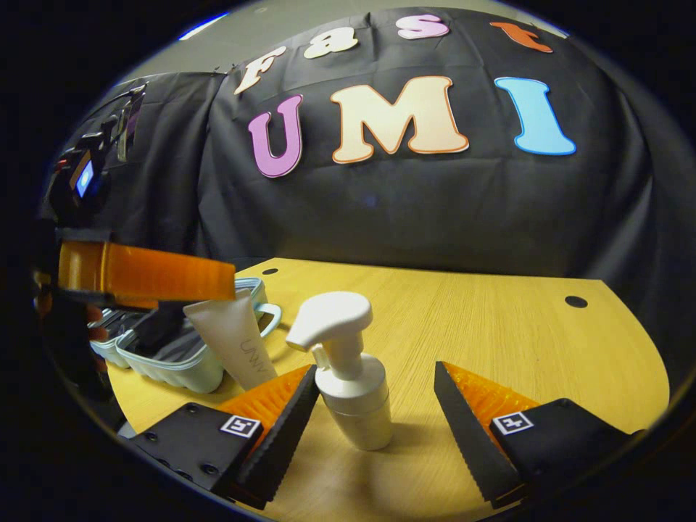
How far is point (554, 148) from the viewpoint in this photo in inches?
12.73

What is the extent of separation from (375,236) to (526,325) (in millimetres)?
463

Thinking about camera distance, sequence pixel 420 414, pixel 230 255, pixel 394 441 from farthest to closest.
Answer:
pixel 230 255
pixel 420 414
pixel 394 441

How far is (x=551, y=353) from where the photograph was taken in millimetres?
213

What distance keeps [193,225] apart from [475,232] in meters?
1.176

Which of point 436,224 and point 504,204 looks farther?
point 436,224

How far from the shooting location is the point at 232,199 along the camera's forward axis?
35.23 inches

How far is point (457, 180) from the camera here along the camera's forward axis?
1.586 feet

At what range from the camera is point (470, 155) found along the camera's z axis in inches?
17.52

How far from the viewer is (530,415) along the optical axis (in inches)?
1.95

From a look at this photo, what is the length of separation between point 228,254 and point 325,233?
0.574 meters

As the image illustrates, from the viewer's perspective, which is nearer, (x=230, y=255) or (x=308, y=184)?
(x=308, y=184)

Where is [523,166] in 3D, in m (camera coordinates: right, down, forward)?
(0.401, -0.263, 0.386)

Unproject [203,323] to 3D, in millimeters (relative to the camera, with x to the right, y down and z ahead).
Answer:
(-116, 53, 151)

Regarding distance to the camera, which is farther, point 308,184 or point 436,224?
point 308,184

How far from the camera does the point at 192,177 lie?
0.880 m

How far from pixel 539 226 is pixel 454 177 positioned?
0.253m

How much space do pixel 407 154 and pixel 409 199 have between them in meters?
0.134

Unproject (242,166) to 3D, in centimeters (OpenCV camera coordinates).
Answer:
(-44.2, -43.4, 80.7)

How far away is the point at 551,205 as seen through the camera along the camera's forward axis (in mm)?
379

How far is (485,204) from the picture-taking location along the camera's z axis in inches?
18.44

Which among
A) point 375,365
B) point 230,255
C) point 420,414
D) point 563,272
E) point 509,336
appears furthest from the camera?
point 230,255

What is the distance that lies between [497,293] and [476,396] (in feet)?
1.377
